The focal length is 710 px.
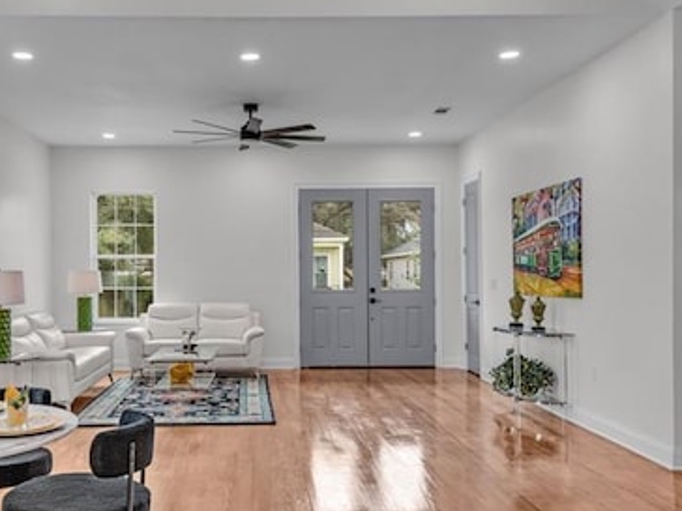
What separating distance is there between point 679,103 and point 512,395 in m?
2.95

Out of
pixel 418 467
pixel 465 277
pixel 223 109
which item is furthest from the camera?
pixel 465 277

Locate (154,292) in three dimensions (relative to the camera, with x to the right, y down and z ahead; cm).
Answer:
(-247, 50, 921)

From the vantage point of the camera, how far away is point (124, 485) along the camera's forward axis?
2.62 m

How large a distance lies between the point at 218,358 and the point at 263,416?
7.41 ft

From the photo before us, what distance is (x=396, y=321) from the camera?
9506 millimetres

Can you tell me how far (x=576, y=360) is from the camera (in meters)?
6.12

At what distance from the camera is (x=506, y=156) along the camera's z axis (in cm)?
766

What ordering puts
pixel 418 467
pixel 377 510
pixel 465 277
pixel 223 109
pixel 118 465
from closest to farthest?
pixel 118 465, pixel 377 510, pixel 418 467, pixel 223 109, pixel 465 277

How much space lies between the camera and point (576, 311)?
6106 millimetres

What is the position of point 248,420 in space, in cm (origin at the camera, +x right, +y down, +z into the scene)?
(-80, 141, 601)

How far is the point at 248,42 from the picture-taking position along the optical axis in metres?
5.12

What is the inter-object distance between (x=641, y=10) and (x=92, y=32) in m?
3.62

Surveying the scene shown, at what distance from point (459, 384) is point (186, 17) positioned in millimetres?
5224

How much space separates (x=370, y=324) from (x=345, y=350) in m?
0.47

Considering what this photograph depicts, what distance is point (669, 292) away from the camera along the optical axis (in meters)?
4.83

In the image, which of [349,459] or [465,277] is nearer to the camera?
[349,459]

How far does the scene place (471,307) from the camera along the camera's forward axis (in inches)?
357

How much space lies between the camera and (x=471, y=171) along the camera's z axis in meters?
8.95

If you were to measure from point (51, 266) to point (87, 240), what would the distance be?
568 mm

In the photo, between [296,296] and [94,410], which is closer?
[94,410]

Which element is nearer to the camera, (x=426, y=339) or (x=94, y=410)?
(x=94, y=410)

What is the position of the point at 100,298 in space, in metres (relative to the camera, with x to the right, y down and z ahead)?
(-3.22, 0.57, 9.23)
